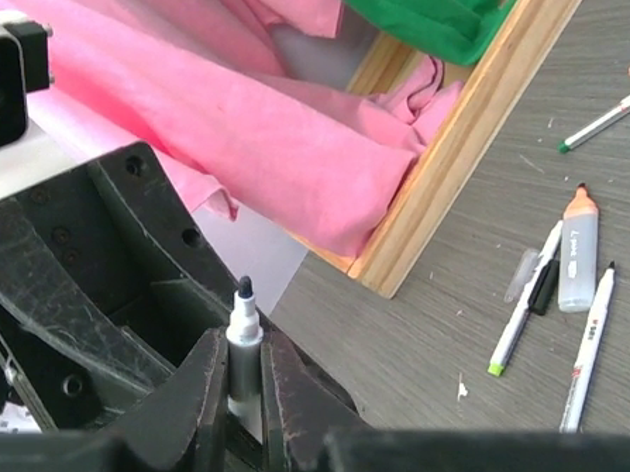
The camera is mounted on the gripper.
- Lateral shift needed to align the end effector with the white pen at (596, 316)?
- right by 22.9 cm
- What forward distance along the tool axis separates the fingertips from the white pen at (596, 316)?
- approx. 13.1 cm
